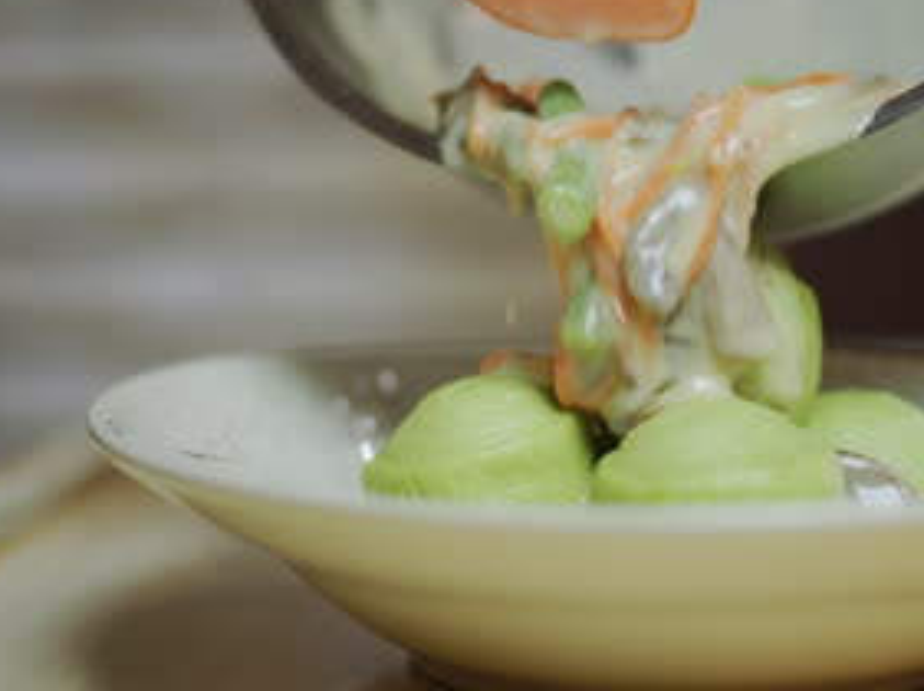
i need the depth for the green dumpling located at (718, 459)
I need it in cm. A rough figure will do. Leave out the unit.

53

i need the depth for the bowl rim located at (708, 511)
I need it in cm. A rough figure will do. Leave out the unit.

46

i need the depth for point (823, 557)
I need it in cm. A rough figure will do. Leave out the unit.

47

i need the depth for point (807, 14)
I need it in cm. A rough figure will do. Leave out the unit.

72

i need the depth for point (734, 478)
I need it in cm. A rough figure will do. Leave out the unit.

53

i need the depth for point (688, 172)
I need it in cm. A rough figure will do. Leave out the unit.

58

